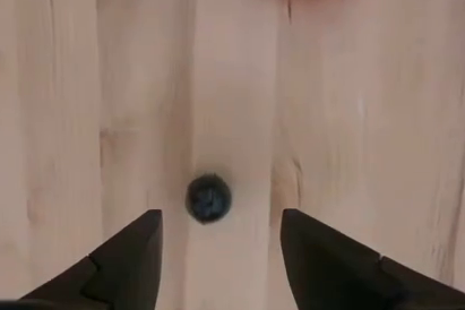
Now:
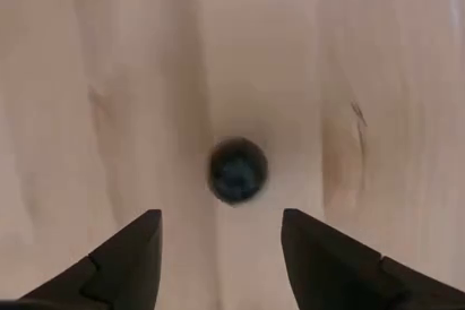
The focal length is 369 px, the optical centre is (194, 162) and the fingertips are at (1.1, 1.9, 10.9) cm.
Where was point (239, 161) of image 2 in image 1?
[210, 190]
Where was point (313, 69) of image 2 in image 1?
[269, 131]
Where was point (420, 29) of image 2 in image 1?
[340, 116]
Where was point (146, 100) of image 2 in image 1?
[144, 138]
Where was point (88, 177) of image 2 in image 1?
[87, 194]
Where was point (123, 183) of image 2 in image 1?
[116, 201]
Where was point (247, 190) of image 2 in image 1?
[215, 213]
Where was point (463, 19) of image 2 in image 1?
[366, 114]
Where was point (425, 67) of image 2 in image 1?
[343, 141]
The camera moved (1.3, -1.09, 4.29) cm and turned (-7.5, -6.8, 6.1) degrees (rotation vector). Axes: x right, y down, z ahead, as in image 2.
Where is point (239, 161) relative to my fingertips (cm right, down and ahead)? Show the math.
Match in image 1: (210, 190)
Lens distortion: small
With the camera's turn undone = (210, 190) rotated by (7.5, 6.8, -6.1) degrees = (255, 137)
Shift in y = 137 − 161 = -24 px
Pixels from centre = 137 − 162 = -25 px
Depth = (focal length × move down − pixels from centre × move ahead) ÷ shift = (369 × (-1.09) − (-25) × 4.29) ÷ (-24) = (-402.21 − (-107.25)) ÷ (-24) = -294.96 ÷ (-24) = 12.3 cm
Right of the camera = (x − centre x) × depth ÷ focal length = (239 − 194) × 12.3 ÷ 369 = 1.5 cm
Down from the camera = (y − centre y) × depth ÷ focal length = (161 − 162) × 12.3 ÷ 369 = 0.0 cm
From the fingertips = (right, down, depth) − fingertips = (1.5, 0.0, 12.3) − (1.1, 1.9, 10.9) = (0.4, -1.9, 1.4) cm
Between the fingers? no
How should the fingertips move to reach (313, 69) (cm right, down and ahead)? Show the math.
Match in image 1: (269, 131)
Lens distortion: small
With the camera's turn undone = (269, 131) rotated by (7.5, 6.8, -6.1) degrees = (311, 69)
Shift in x = 311 − 313 = -2 px, too small to triangulate
Depth by eye ≈ 12.5 cm
Right of the camera = (x − centre x) × depth ÷ focal length = (313 − 194) × 12.5 ÷ 369 = 4.0 cm
Down from the camera = (y − centre y) × depth ÷ focal length = (69 − 162) × 12.5 ÷ 369 = -3.2 cm
From the fingertips = (right, down, depth) − fingertips = (4.0, -3.2, 12.5) − (1.1, 1.9, 10.9) = (2.9, -5.1, 1.6) cm
Between the fingers? no
